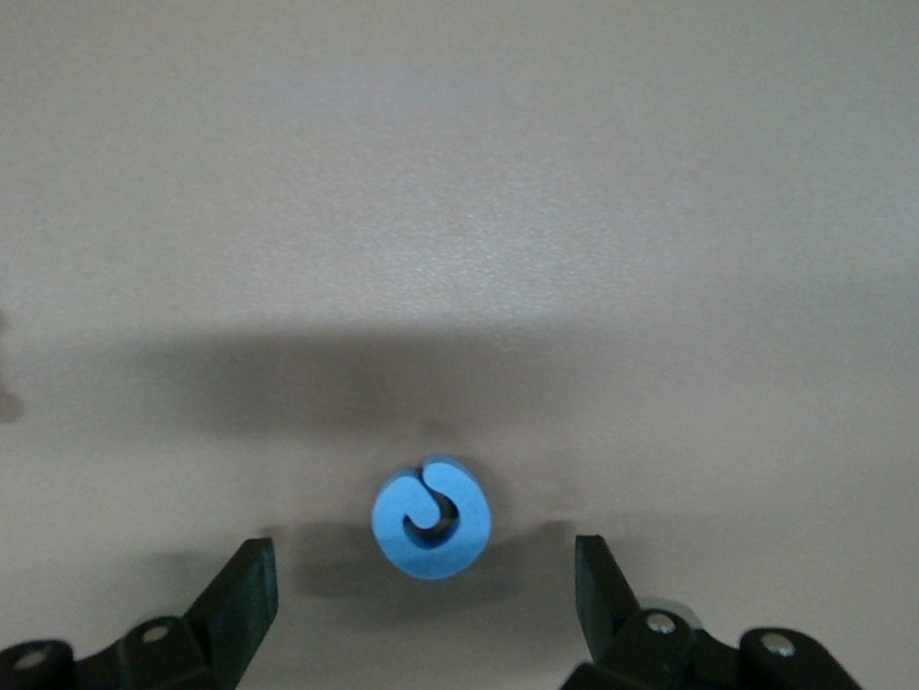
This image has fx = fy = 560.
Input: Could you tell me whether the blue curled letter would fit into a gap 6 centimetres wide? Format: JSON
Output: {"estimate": true}
